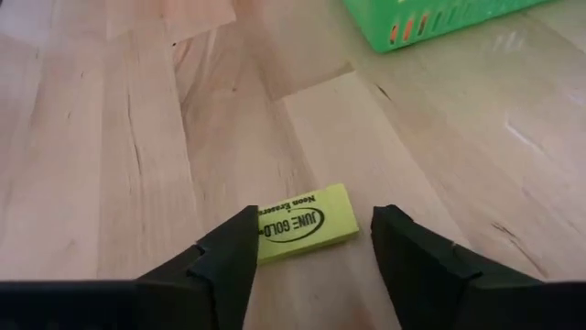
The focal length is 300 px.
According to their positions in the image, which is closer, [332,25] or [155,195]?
[155,195]

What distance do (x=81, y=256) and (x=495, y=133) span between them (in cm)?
18.2

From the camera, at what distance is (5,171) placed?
6.27 inches

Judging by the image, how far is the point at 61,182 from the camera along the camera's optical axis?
5.86 inches

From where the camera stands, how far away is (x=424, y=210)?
0.110m

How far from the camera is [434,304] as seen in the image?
0.069 meters

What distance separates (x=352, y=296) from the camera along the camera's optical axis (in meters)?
0.101

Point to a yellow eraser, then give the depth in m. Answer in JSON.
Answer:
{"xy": [307, 225], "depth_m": 0.112}

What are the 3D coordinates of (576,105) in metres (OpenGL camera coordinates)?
(0.116, 0.025, -0.120)

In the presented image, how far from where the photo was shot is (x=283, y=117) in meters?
0.144

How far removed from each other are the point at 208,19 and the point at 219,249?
0.577ft

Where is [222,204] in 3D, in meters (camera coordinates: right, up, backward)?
(-0.030, -0.016, -0.127)

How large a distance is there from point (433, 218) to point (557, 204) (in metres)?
0.043

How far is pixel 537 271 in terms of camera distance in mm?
95

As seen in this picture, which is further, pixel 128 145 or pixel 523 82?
pixel 128 145

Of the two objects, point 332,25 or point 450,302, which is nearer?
point 450,302

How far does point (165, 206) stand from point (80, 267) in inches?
1.66

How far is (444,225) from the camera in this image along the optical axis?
0.351 ft
